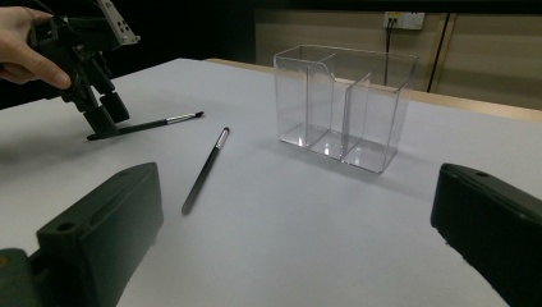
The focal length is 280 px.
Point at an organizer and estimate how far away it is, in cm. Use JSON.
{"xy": [343, 86], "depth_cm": 25.0}
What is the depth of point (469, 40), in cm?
120.0
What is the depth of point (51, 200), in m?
0.27
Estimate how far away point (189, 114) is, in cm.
40.2
